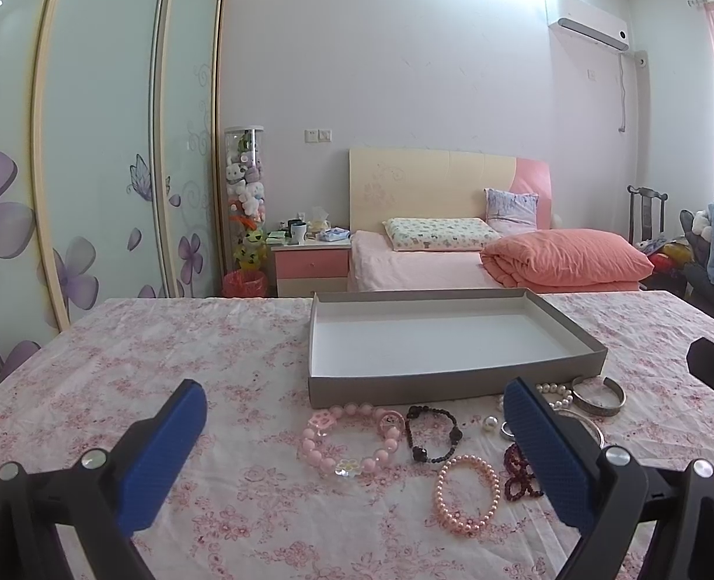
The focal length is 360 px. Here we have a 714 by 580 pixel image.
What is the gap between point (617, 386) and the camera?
0.304 m

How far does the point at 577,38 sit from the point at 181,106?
2.979m

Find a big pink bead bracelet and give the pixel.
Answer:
(352, 440)

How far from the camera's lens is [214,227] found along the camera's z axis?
2.209 meters

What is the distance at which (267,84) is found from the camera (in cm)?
203.4

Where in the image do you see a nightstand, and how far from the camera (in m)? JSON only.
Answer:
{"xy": [309, 266], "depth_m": 2.105}

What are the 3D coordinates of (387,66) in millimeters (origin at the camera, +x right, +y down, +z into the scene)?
(203, -1485, 2054)

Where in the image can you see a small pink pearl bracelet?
(467, 494)

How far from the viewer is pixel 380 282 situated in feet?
5.008

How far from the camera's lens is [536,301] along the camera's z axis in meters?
0.486

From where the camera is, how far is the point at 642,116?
85.57 inches

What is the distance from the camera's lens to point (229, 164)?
199.7cm

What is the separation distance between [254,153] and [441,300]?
1.885 m

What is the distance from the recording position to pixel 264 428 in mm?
285

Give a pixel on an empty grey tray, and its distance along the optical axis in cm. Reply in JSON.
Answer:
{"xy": [451, 387], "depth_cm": 31.5}

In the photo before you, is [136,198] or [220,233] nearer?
[136,198]

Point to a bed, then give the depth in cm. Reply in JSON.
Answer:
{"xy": [475, 258], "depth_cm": 182.0}

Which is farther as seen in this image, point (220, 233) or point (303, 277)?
point (220, 233)

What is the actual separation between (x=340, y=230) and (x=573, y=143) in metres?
1.990

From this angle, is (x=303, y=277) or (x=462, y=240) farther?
(x=303, y=277)

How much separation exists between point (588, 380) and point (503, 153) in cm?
238.5

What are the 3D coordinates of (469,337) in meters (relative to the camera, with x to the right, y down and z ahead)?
(0.143, 0.061, 0.440)

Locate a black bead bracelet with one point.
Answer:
(431, 434)
